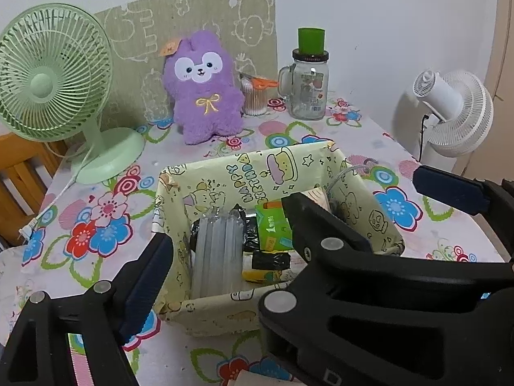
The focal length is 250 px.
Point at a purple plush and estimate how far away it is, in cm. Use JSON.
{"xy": [205, 93], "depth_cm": 42.5}
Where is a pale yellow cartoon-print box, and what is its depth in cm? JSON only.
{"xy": [249, 170], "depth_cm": 26.9}
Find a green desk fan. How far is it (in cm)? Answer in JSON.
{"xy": [47, 77], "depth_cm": 22.6}
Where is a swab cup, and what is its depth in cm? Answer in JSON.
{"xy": [253, 97], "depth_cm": 50.3}
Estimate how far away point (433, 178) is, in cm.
12.3
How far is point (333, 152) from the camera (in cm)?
26.4
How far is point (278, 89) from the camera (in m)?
0.528
